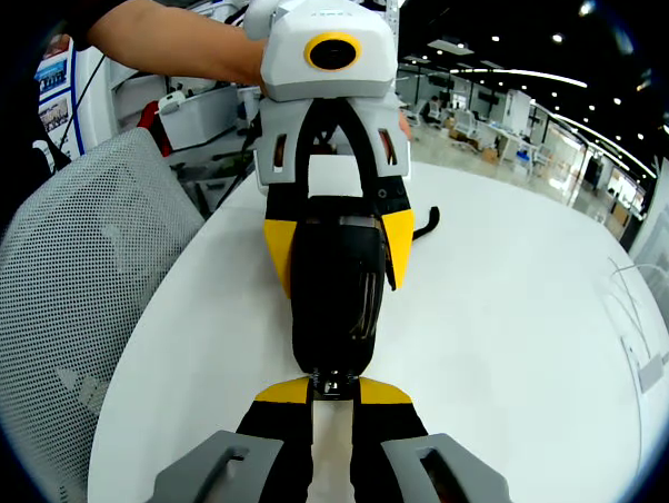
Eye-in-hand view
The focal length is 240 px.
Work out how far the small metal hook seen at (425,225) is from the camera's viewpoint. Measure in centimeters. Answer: 26.5 cm
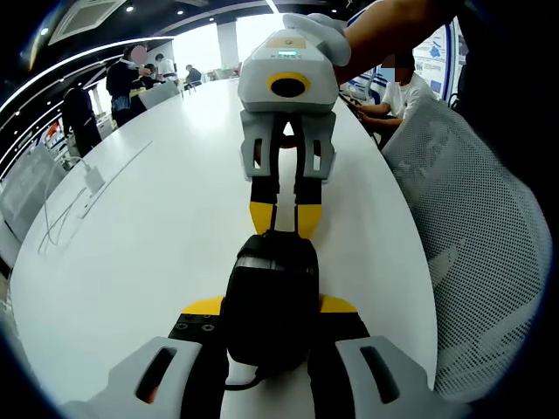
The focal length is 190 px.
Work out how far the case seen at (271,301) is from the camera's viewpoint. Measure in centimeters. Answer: 8.2 cm
